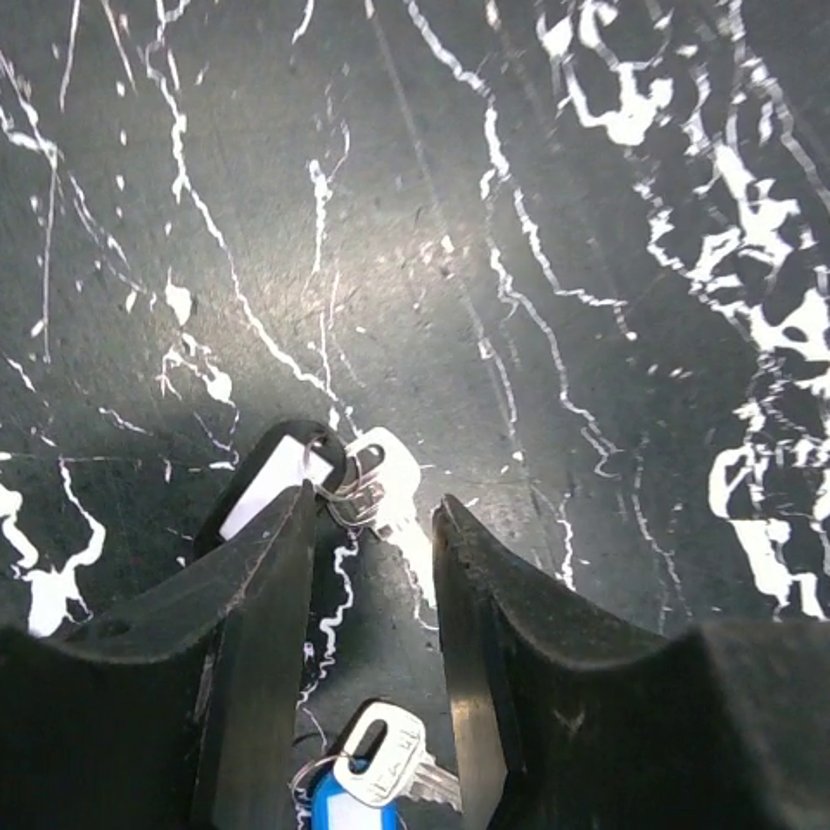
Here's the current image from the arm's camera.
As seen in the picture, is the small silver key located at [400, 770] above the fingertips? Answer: No.
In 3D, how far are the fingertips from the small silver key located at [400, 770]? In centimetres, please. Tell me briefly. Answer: 7.6 cm away.
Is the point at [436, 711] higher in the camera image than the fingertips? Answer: No.
